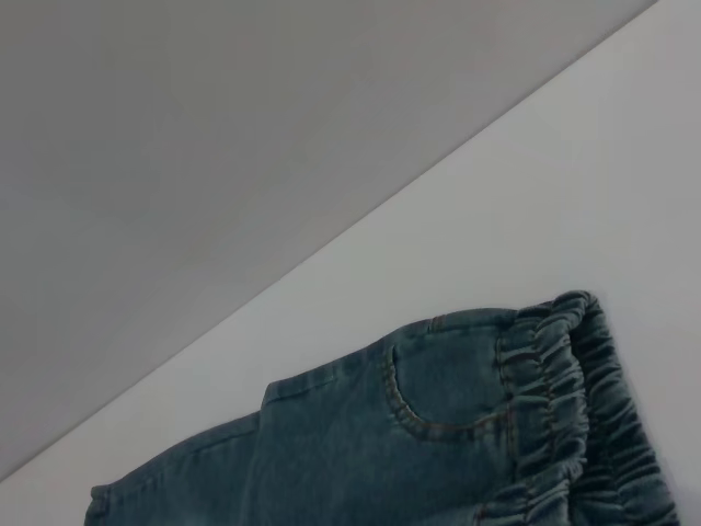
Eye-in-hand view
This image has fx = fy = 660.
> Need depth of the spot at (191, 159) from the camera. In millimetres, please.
About 452 millimetres.
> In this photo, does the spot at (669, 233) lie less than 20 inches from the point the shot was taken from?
Yes.
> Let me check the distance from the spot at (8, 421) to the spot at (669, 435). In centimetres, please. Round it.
About 67 centimetres.
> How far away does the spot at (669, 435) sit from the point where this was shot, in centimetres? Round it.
About 28 centimetres.
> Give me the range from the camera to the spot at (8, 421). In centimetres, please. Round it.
About 71 centimetres.
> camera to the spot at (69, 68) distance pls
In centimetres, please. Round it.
About 39 centimetres.
